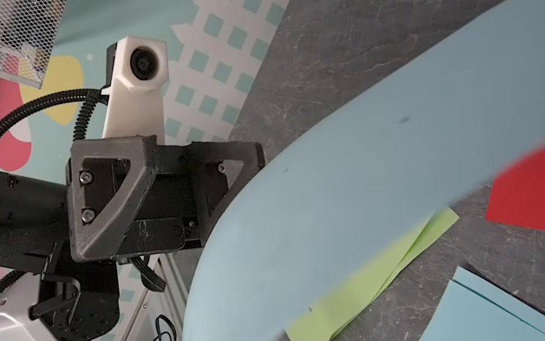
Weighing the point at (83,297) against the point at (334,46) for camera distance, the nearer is the point at (83,297).
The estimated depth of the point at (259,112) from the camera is 62.6 cm.
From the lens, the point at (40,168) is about 57.6 cm away.
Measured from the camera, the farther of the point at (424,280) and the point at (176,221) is the point at (424,280).
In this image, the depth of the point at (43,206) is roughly 25.6 cm.
